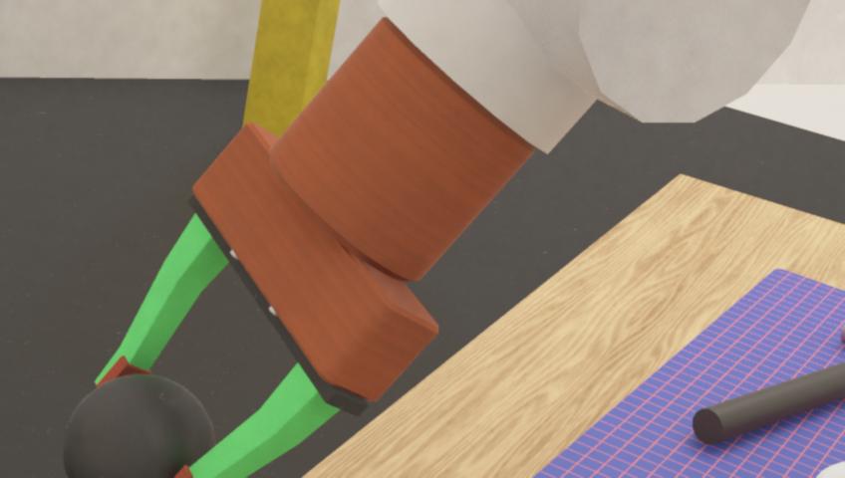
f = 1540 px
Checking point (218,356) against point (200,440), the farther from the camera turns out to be point (218,356).
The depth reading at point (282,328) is 55 cm.
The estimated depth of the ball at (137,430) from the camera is 55 cm.
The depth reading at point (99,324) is 304 cm.
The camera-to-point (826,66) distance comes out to 628 cm.
